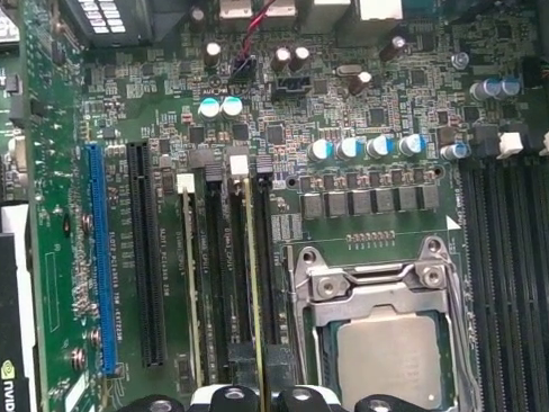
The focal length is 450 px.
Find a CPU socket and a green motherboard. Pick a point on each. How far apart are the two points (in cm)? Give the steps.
CPU socket: pixel (385, 349), depth ≈ 18.4 cm
Green motherboard: pixel (368, 108), depth ≈ 19.6 cm
Difference across the image ≈ 10.2 cm
Depth difference = 19.6 − 18.4 = 1.2 cm
Total distance = √(difference across the image² + depth difference²) = √(10.2² + 1.2²) = 10.3 cm
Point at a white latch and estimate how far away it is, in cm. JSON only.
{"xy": [239, 166], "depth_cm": 17.2}
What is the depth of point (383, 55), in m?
0.197
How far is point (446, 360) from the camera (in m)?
0.189
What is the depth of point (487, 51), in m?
0.203
